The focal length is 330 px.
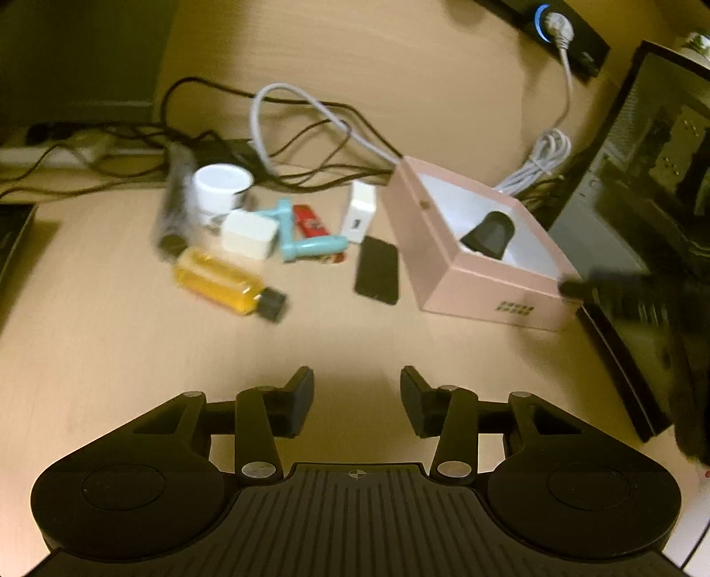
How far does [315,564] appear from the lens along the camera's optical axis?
0.038m

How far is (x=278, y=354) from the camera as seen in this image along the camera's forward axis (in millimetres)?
210

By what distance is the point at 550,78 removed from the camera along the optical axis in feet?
1.176

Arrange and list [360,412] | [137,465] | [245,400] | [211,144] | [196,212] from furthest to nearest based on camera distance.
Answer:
[211,144], [196,212], [360,412], [245,400], [137,465]

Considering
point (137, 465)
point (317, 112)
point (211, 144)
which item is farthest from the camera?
point (317, 112)

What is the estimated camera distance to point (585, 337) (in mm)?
376

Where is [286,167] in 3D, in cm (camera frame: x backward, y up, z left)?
(-40.1, 16.0, 8.9)

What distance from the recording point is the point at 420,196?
0.328 m

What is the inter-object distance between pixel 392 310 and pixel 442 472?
219 millimetres

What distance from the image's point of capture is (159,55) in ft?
0.552

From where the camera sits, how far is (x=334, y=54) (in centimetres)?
31.6

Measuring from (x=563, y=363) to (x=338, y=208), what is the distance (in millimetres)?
309

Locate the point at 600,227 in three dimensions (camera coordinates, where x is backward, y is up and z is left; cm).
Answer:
(-36.8, 9.2, -34.1)

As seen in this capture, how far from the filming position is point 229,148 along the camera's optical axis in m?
0.312

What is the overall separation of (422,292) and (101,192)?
0.335 m

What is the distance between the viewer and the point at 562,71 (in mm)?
348

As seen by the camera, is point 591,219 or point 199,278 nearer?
point 199,278

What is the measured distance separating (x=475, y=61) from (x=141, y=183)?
0.431m

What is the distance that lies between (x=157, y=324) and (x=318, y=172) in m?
0.302

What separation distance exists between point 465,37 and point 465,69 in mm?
46

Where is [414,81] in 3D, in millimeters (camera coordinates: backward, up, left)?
(-354, 267, -73)

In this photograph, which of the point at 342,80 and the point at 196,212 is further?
the point at 342,80

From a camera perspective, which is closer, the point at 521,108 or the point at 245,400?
the point at 245,400
